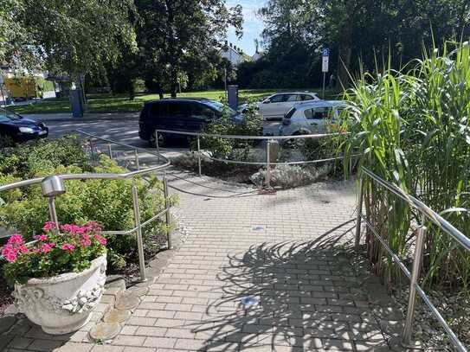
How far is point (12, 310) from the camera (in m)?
2.98
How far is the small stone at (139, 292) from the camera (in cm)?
334.8
